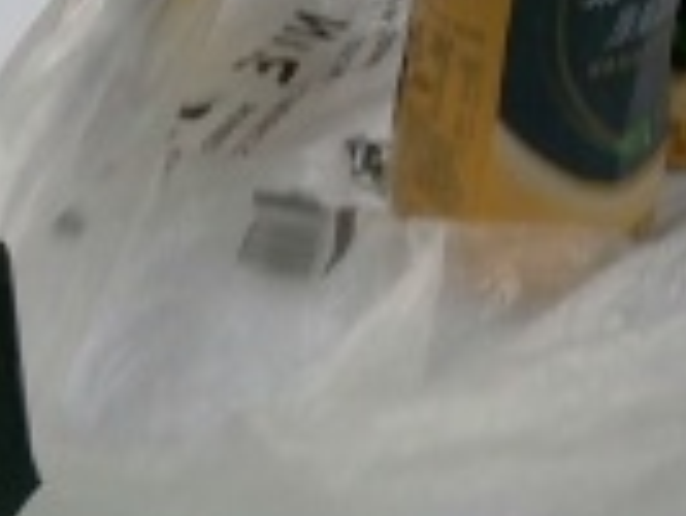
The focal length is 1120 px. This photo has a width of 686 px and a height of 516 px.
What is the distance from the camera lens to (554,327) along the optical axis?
230 millimetres

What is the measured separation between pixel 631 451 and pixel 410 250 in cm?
6.1

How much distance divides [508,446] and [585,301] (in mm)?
36

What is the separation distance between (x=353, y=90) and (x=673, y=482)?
0.420 ft

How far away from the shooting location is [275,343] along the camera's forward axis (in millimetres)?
239

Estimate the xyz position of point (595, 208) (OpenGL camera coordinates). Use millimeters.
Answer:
(52, 10, -228)

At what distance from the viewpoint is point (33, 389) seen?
22.7cm

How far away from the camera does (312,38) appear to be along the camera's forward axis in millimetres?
297

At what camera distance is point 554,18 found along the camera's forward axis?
0.627 ft

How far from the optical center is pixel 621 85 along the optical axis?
0.683 feet

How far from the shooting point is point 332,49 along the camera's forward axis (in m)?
0.30

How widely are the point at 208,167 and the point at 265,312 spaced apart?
42 millimetres

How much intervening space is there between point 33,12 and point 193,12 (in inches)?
3.71

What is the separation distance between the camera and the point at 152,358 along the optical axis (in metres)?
0.24

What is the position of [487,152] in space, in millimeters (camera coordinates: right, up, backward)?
(28, 21, -216)

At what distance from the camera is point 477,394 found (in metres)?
0.23

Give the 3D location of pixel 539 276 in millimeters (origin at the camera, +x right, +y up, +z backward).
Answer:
(41, -4, -232)
